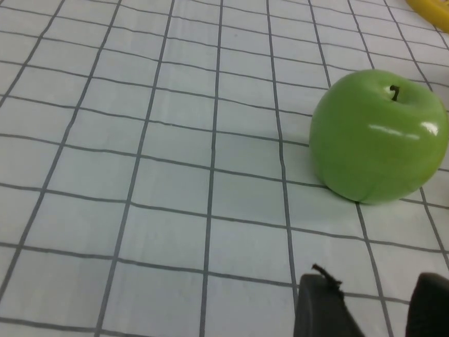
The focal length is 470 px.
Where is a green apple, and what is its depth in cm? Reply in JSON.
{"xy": [380, 129], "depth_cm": 25.9}
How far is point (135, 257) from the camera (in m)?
0.245
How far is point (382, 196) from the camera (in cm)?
28.5
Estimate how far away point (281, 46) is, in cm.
43.5
